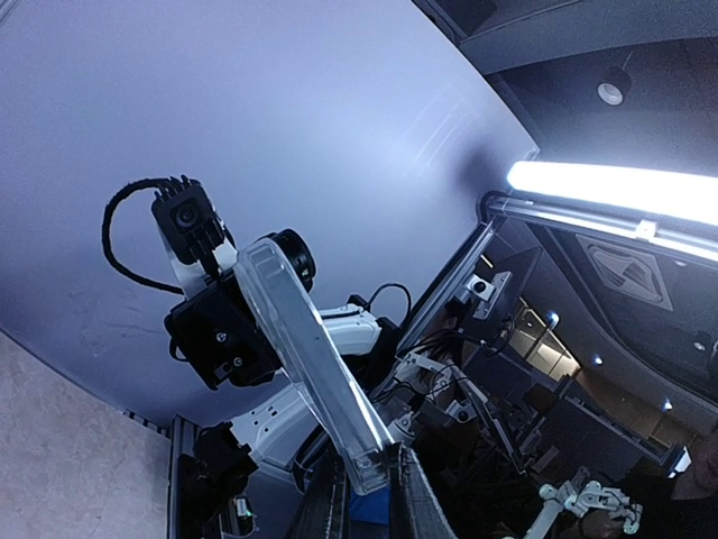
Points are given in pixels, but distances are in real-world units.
- Work out how far the spot at pixel x=390, y=210 is from the spot at pixel x=444, y=480. Tell me briefly.
- About 3.03 meters apart.
- Tell me how far into the scene the spot at pixel x=521, y=366 sits, measured from the camera. Tell me briefly.
- 3.61 meters, roughly.
- Distance of the spot at pixel x=701, y=352 relative to the spot at pixel x=407, y=524? Tell me briefly.
- Looks like 4.55 meters.
- Depth reading at the spot at pixel x=407, y=524? Tell me briefly.
- It's 0.06 meters away.
- Is distance camera to the spot at pixel x=390, y=210 smaller than 1 meter? (yes/no)
- Yes.
- Pick the nearer of the spot at pixel x=701, y=352 and the spot at pixel x=502, y=18. Tell me briefly.
- The spot at pixel x=502, y=18 is closest.
